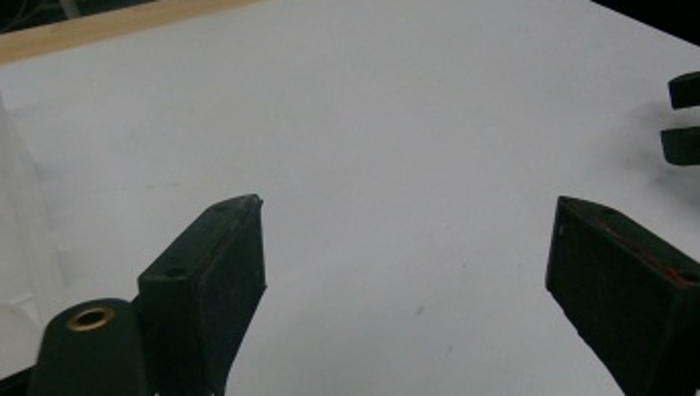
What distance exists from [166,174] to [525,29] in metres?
0.337

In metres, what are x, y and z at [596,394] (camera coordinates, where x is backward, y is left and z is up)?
(-0.186, -0.106, -0.085)

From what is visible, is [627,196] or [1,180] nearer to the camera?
[1,180]

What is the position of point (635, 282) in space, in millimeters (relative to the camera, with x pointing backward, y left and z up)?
(-73, -48, -14)

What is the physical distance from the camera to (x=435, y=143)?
0.291 metres

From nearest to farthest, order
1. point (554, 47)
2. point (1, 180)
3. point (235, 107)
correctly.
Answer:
point (1, 180), point (235, 107), point (554, 47)

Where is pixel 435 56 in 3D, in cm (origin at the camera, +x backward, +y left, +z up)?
(-36.5, -7.1, 11.8)

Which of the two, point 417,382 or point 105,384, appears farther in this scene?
point 417,382

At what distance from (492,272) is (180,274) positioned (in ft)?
0.610

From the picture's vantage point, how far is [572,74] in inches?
14.03

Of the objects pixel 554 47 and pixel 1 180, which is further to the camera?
pixel 554 47

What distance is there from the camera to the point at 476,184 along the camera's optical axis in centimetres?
26.7

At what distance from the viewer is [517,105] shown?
0.324 meters

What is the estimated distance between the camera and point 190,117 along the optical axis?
0.297 meters

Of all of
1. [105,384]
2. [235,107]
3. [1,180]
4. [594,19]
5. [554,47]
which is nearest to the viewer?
[105,384]

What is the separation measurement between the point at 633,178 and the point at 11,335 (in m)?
0.324

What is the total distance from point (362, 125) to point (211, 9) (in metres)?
0.233

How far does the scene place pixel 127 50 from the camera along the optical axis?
34.8cm

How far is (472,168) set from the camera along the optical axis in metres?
0.276

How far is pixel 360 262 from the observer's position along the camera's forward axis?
22.7 cm

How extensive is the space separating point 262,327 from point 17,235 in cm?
10.4

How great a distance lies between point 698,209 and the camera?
0.261m

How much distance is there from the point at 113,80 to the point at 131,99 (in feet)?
0.093
